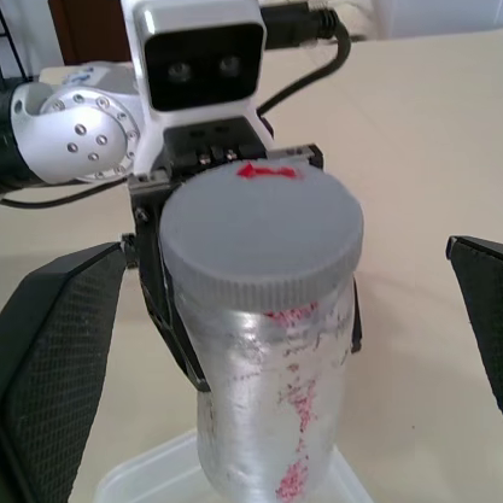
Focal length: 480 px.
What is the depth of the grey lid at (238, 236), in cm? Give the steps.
True span ~ 4.5 cm
Edge pixels: (161, 236), (362, 236)
Apparent span = 362 - 161 = 201 px
Distance = focal length * true span / apparent span = 480 * 4.5 / 201 = 10.7 cm
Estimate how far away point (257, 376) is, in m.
0.115
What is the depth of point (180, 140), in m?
0.182
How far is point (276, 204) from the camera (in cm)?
11.6
